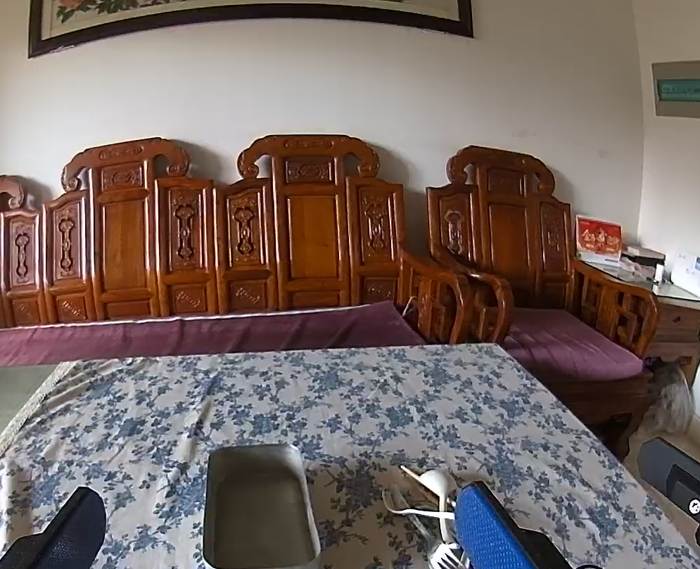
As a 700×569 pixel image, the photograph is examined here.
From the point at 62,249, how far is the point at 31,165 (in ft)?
1.363

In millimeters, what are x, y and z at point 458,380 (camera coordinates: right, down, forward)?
(228, 190, 865)

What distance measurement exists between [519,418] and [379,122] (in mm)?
1271

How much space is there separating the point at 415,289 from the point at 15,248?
1.583m

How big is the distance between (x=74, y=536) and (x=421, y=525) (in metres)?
0.489

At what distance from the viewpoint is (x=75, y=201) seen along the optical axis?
1428 millimetres

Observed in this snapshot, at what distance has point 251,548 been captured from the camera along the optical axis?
421mm

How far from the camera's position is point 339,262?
63.52 inches

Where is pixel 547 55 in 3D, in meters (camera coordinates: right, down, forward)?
(0.947, -1.097, 1.672)

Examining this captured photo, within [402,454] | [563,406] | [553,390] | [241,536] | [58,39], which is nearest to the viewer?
[241,536]

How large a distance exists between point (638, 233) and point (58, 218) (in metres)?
2.719

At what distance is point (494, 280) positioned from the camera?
3.878 feet

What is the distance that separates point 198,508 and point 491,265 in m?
1.516

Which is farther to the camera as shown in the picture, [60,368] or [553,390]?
[553,390]

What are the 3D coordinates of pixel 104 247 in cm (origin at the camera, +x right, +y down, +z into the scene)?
(-91.6, -17.3, 145.6)

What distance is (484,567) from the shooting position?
8.9 centimetres

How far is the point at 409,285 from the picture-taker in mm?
1585

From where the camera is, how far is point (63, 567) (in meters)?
0.067

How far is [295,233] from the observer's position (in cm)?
158.6

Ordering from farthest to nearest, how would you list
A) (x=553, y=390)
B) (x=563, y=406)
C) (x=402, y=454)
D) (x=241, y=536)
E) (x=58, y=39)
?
1. (x=58, y=39)
2. (x=553, y=390)
3. (x=563, y=406)
4. (x=402, y=454)
5. (x=241, y=536)

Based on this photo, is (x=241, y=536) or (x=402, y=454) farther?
(x=402, y=454)

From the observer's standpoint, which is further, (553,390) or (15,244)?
(15,244)

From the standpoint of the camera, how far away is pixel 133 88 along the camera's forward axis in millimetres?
1421
